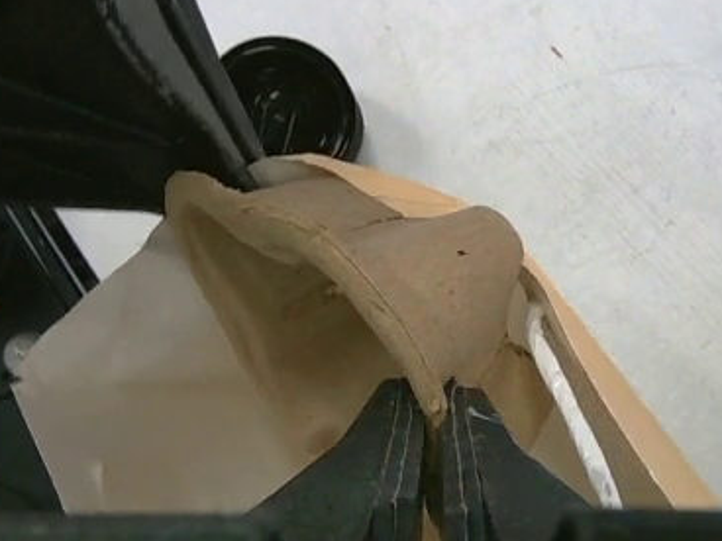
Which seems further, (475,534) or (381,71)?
(381,71)

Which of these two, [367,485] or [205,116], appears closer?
[367,485]

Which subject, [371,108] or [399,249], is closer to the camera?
[399,249]

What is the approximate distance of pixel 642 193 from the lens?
1.586 ft

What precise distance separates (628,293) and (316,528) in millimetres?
422

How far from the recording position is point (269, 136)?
46.5 cm

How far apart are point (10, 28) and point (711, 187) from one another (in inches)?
17.23

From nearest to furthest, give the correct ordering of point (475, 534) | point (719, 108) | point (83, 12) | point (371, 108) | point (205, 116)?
1. point (475, 534)
2. point (83, 12)
3. point (205, 116)
4. point (719, 108)
5. point (371, 108)

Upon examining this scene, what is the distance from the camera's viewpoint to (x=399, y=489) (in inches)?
3.61

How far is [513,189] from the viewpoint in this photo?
503 mm

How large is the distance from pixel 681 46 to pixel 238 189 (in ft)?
1.403

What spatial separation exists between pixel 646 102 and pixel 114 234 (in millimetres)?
376

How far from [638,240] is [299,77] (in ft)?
0.759

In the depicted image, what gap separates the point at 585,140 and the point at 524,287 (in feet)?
1.227

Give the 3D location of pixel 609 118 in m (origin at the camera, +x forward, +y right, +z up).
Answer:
(0.505, 0.167, 0.102)

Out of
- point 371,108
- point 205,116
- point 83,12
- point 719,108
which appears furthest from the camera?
point 371,108

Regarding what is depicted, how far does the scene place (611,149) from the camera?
0.497 m

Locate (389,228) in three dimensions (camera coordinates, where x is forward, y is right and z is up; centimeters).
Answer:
(14.5, 0.6, 0.8)

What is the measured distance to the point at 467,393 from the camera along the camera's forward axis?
0.434 ft

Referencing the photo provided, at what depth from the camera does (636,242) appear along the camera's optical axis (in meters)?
0.474

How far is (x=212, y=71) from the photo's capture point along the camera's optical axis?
0.179 meters

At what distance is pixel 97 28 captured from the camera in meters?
0.147

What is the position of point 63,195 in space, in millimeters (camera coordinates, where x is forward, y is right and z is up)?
(182, -67, 17)
